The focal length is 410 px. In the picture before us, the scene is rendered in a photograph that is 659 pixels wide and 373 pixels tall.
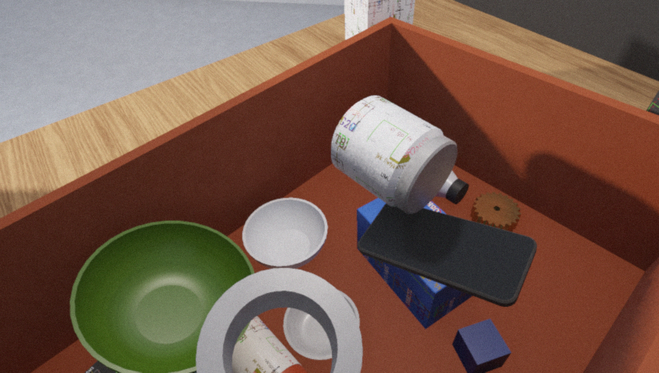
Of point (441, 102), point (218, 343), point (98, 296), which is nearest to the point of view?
point (218, 343)

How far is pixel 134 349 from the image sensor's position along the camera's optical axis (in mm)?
336

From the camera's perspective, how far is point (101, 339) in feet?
1.06

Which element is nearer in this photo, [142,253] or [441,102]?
[142,253]

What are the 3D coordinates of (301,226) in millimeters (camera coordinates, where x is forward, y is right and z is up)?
(506, -34, -49)

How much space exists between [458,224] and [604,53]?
1.944ft

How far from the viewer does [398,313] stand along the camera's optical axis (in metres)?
0.43

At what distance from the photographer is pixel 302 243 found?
49.3 cm

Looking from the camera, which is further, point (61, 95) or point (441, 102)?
point (61, 95)

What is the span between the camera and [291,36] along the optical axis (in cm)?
87.7

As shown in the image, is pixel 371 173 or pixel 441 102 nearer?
pixel 371 173

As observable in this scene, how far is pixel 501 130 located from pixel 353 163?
0.695 feet

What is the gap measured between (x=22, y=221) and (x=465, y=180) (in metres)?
0.49

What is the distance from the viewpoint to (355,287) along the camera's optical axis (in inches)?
17.82

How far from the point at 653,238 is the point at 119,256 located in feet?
1.72

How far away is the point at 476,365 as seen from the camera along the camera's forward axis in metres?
0.36

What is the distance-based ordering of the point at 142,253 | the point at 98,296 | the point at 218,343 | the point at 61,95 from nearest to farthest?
the point at 218,343 < the point at 98,296 < the point at 142,253 < the point at 61,95

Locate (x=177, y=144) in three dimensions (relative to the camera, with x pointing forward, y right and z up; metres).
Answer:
(0.391, -0.145, 0.040)

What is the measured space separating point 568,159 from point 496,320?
0.19 meters

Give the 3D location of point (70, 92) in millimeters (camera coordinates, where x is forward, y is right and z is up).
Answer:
(2222, -1406, 512)

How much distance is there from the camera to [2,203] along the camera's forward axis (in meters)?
0.58

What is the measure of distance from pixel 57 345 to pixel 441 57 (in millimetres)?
524

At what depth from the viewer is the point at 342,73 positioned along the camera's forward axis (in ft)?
1.66
